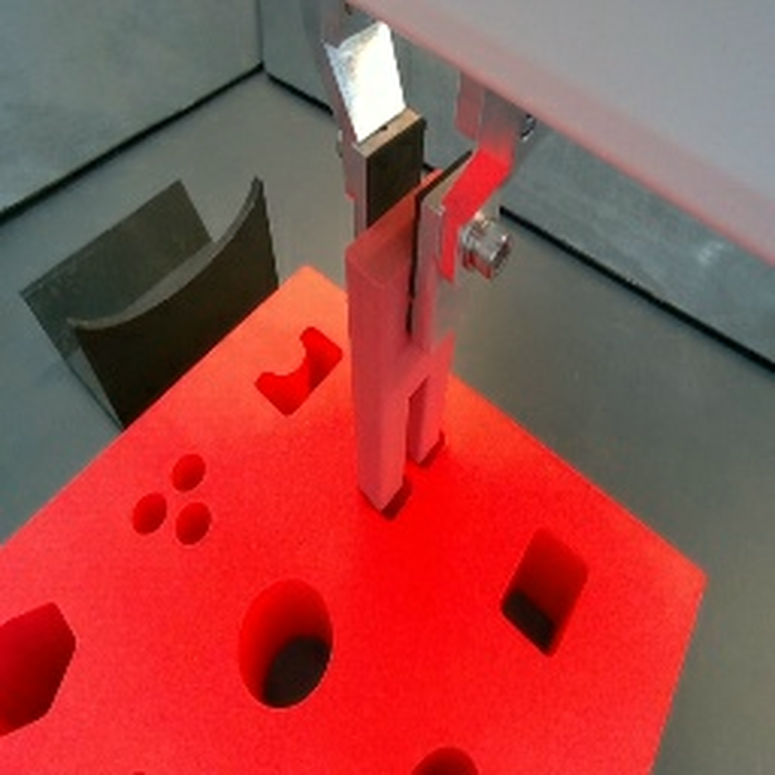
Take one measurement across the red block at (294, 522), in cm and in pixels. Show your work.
Actual size ~ 25.5 cm
Opposite edges: (31, 522), (637, 522)
Apparent size = 637 - 31 = 606 px
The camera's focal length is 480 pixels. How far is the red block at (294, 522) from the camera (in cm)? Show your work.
Distance from the camera = focal length * actual size / apparent size = 480 * 25.5 / 606 = 20.2 cm
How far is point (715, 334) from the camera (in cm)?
31.6
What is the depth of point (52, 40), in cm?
37.7
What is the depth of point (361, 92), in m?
0.116
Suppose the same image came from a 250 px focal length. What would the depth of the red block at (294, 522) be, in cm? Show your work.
Distance from the camera = focal length * actual size / apparent size = 250 * 25.5 / 606 = 10.5 cm
